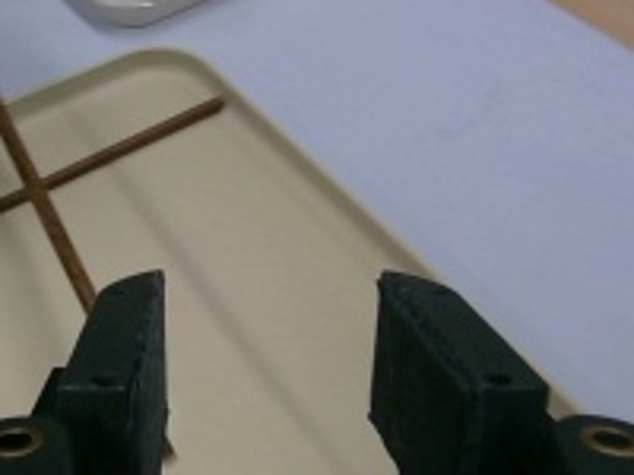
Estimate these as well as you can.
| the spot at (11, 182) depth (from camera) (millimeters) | 324 |
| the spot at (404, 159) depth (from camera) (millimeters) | 366 |
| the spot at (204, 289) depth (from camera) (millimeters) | 298 |
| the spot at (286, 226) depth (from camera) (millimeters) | 326 |
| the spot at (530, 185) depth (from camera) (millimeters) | 364 |
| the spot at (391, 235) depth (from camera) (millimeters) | 315 |
